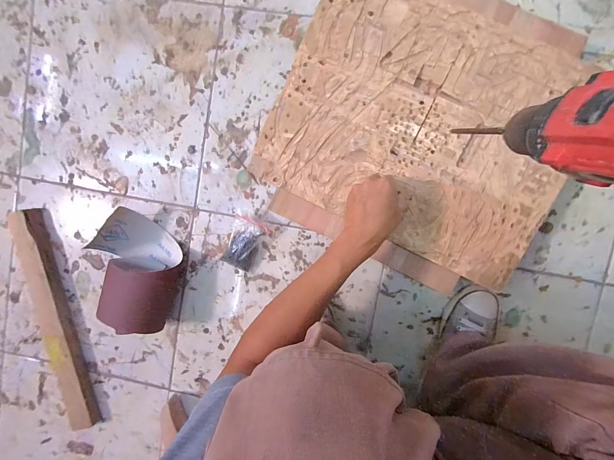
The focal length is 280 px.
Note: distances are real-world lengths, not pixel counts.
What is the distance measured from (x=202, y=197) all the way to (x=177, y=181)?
62mm

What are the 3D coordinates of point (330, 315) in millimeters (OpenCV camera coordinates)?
(45, 165, 540)

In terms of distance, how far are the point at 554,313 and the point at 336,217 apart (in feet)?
1.49

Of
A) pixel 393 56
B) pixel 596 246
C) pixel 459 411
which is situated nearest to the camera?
pixel 459 411

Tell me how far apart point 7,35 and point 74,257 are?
0.48m

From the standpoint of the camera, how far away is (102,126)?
1.909 feet

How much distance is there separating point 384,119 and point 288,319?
0.36 m

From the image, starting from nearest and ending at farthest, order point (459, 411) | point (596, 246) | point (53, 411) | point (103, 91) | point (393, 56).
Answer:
point (459, 411) → point (393, 56) → point (596, 246) → point (103, 91) → point (53, 411)

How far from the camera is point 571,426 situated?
0.25 m

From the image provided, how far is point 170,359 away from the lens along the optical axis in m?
0.60

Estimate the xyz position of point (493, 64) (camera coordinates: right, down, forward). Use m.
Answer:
(0.301, -0.267, 0.450)

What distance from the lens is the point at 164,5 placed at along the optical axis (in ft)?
1.81

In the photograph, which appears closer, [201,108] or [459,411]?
[459,411]

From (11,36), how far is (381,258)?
0.87 m

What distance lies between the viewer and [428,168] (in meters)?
0.48

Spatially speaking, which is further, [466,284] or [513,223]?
[466,284]

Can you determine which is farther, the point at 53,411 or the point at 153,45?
the point at 53,411

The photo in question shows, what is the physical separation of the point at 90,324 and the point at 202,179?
407 mm

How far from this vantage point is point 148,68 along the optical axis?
0.56 metres

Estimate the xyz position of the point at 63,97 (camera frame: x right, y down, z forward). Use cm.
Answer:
(-50.5, -27.5, 57.8)

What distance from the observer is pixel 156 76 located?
0.56 m

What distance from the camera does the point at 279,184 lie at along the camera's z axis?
1.642ft

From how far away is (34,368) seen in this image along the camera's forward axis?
2.087 feet
